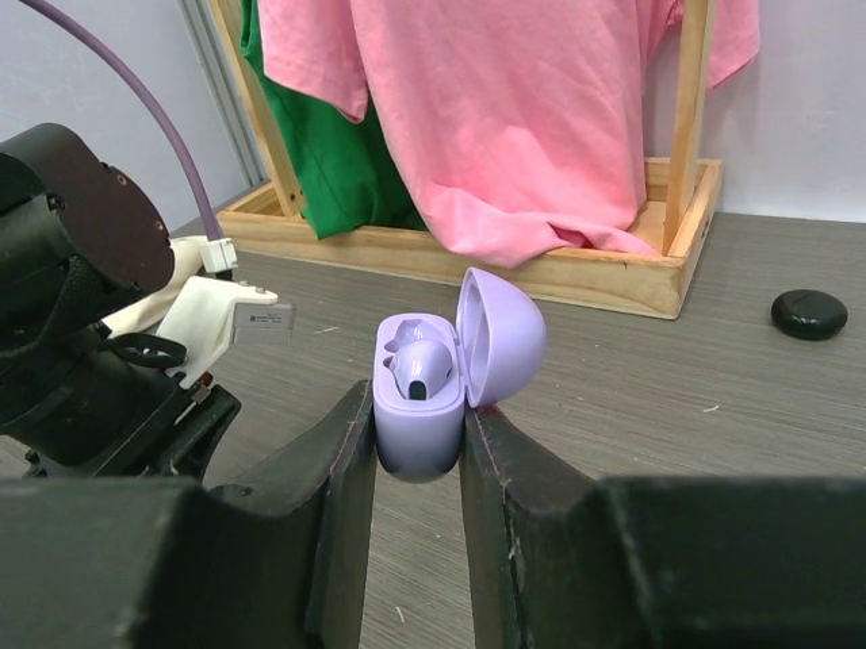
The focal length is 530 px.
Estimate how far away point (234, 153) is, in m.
0.955
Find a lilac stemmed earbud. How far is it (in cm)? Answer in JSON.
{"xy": [422, 365], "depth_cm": 11.4}
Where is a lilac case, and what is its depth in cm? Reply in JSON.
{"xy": [497, 345], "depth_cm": 10.8}
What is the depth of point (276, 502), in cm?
6.7
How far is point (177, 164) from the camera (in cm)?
86.7
